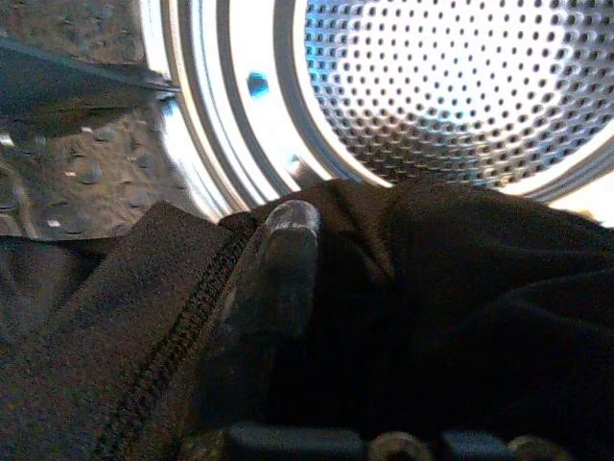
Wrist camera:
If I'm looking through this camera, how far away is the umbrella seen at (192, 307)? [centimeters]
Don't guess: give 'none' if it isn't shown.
none
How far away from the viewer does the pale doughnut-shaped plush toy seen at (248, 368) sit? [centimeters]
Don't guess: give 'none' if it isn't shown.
none
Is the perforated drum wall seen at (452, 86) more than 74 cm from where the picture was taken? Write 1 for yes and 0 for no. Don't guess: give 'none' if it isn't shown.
0
